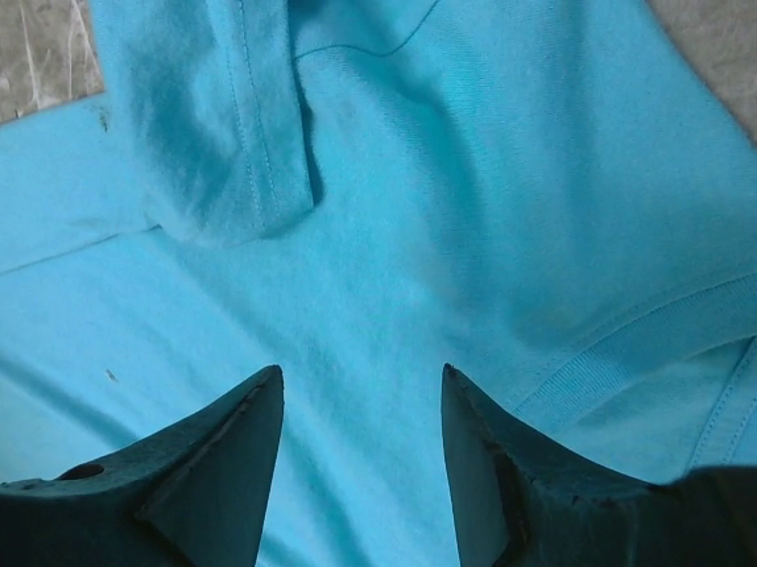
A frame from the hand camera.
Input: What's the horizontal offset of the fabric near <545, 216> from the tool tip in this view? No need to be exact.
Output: Right by 6 cm
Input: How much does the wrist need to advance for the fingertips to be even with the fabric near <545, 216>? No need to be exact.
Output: Roughly 4 cm
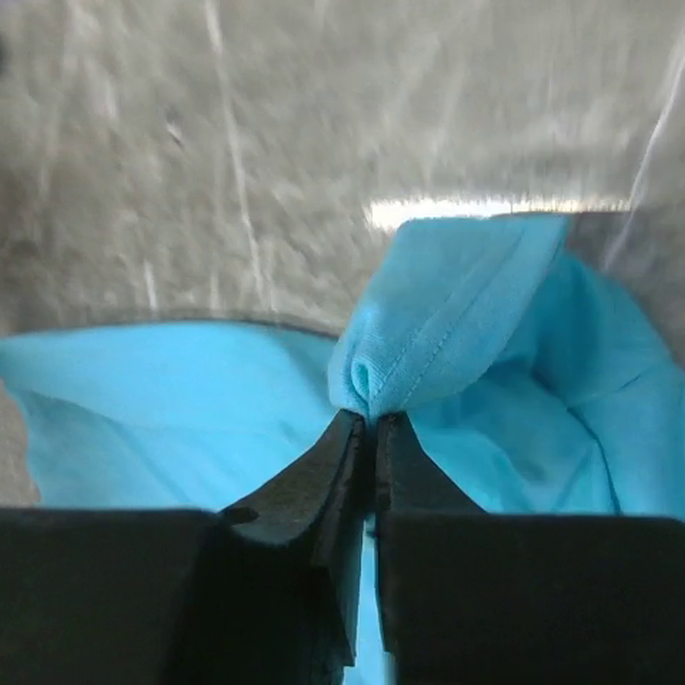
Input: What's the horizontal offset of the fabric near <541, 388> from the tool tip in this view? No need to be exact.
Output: Right by 6 cm
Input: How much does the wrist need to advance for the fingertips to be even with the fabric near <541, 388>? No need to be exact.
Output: Roughly 4 cm
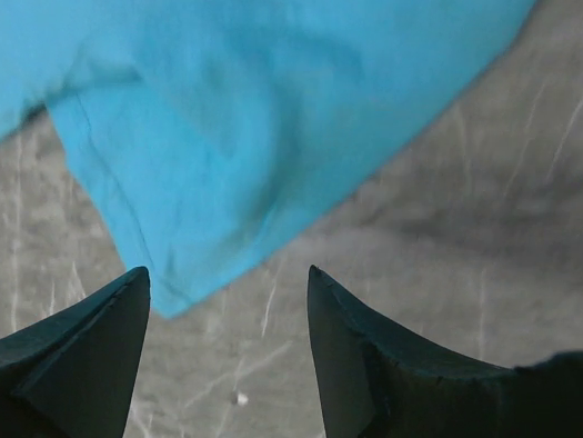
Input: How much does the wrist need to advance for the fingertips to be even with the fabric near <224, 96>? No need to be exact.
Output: Roughly 6 cm
